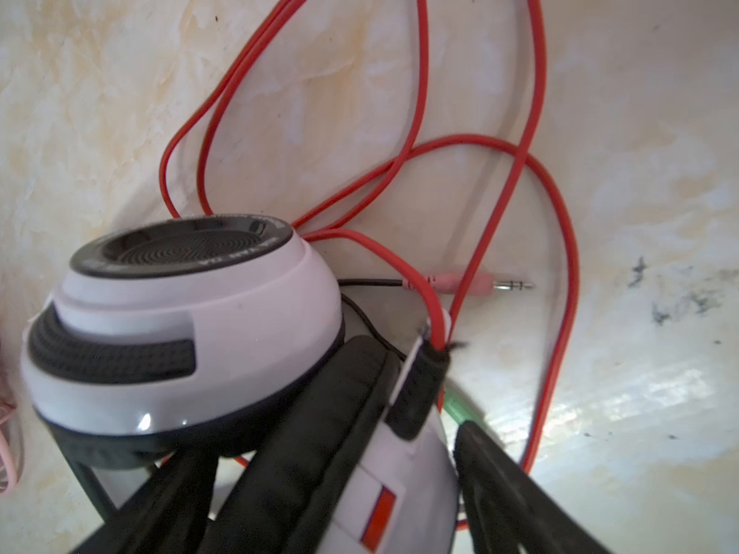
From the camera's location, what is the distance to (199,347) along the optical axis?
71mm

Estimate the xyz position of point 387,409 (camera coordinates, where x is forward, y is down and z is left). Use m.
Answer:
(0.082, 0.032, -0.004)

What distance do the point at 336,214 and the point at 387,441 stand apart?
96mm

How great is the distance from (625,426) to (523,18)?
0.471 ft

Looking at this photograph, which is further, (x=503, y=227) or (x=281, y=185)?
(x=281, y=185)

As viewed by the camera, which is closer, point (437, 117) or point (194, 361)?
point (194, 361)

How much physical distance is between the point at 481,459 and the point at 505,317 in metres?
0.061

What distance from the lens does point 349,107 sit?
0.135 m

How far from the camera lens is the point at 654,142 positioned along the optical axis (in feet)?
0.364

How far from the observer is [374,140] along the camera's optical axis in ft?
0.441

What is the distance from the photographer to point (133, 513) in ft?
0.197

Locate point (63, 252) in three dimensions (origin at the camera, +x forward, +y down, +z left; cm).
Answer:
(20.9, -1.7, 23.1)

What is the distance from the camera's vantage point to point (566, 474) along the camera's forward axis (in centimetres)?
13.8

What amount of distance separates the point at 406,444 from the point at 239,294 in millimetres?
56

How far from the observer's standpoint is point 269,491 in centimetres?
6.3

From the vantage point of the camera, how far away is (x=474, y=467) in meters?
0.090

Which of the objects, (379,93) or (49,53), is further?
(49,53)
